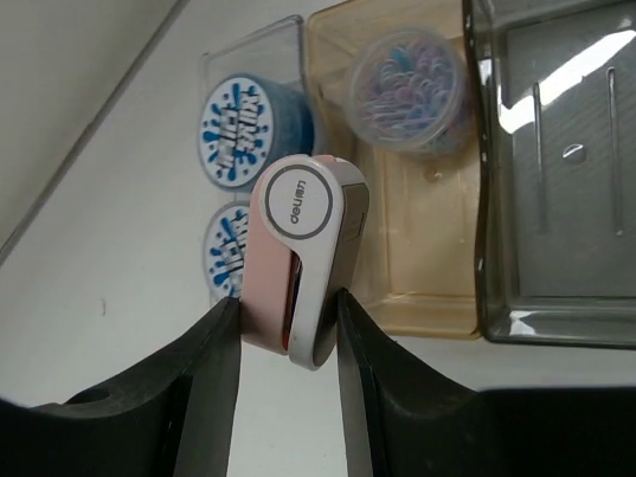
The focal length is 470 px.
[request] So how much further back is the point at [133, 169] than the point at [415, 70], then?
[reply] Approximately 19 centimeters.
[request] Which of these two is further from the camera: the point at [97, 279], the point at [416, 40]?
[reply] The point at [97, 279].
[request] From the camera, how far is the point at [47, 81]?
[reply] Approximately 39 centimeters.
